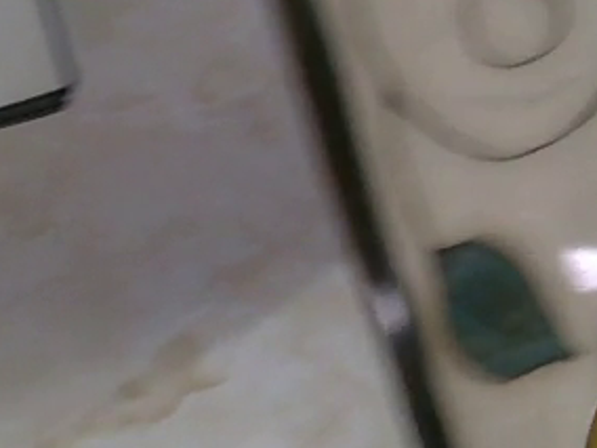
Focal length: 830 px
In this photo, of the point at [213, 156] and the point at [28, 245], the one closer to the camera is the point at [28, 245].
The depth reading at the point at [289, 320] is 349 mm.
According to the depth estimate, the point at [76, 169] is 292 mm from the camera.
